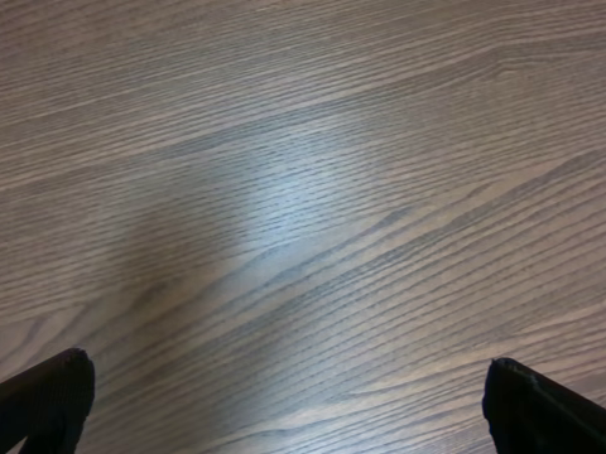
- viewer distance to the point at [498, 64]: 0.331 m.
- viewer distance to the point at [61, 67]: 0.282 m.
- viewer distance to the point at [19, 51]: 0.278 m.
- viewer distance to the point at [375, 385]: 0.309 m.
